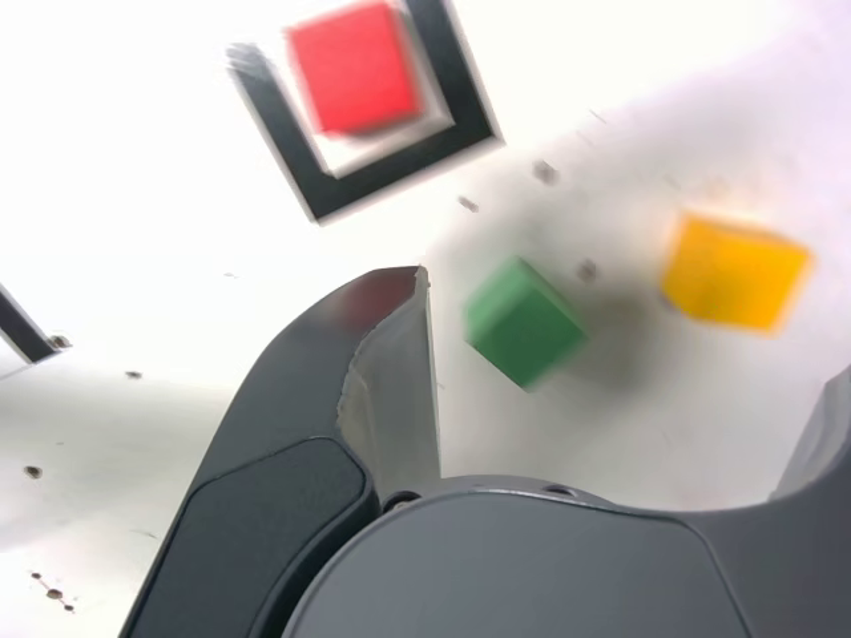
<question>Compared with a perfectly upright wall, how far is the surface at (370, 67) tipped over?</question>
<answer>approximately 88 deg</answer>
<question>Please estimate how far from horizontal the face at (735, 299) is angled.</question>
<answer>approximately 6 deg</answer>
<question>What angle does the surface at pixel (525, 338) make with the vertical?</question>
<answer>approximately 88 deg</answer>
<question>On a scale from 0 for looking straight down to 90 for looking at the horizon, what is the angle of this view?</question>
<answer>approximately 25 deg</answer>
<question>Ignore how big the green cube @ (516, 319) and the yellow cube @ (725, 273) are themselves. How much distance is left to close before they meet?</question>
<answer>approximately 47 millimeters</answer>
